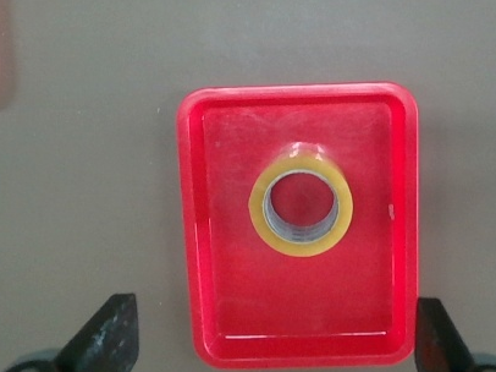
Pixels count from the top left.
Operator: Photographed from the same distance, which would take up fewer pixels in the image, the red tray near (335, 306) or the tape?
Robot: the tape
Operator: Would you advise leaving a smaller empty area for the tape than for the red tray near (335, 306) on a desk?
Robot: yes
